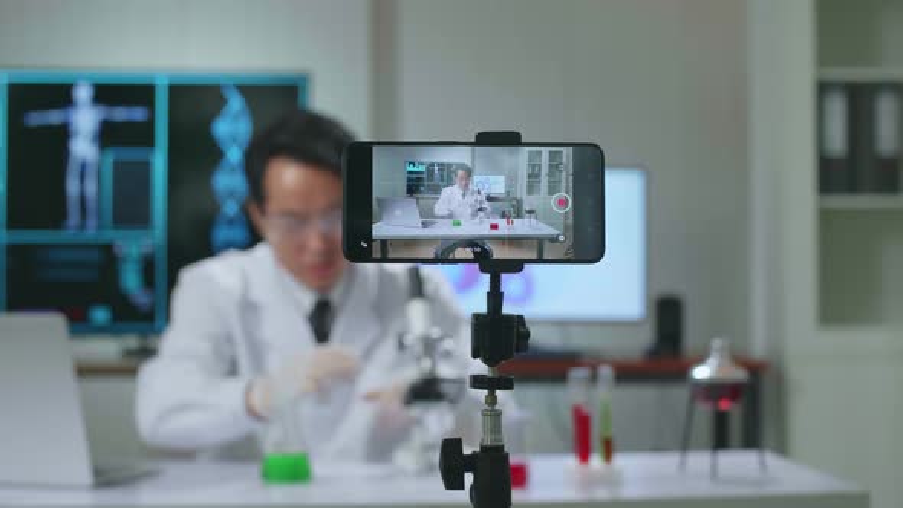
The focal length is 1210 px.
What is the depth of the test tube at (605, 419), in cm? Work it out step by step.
Edge pixels: (605, 363), (605, 463)
True size across the line of sight ≈ 16.0 cm
Apparent size = 463 − 363 = 100 px
Distance = focal length × true size / apparent size = 1210 × 16.0 / 100 = 193.6 cm
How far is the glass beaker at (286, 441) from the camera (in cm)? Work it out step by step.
Edge pixels: (285, 401), (290, 483)
True size across the line of sight ≈ 13.4 cm
Apparent size = √((290 − 285)² + (483 − 401)²) = 82 px
Distance = focal length × true size / apparent size = 1210 × 13.4 / 82 = 197.7 cm
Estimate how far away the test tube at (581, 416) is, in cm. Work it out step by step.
Edge pixels: (581, 367), (580, 465)
True size across the line of sight ≈ 15.9 cm
Apparent size = √((581 − 580)² + (465 − 367)²) = 98 px
Distance = focal length × true size / apparent size = 1210 × 15.9 / 98 = 196.3 cm
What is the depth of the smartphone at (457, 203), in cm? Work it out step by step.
Edge pixels: (344, 203), (605, 203)
True size across the line of sight ≈ 17.8 cm
Apparent size = 605 − 344 = 261 px
Distance = focal length × true size / apparent size = 1210 × 17.8 / 261 = 82.5 cm
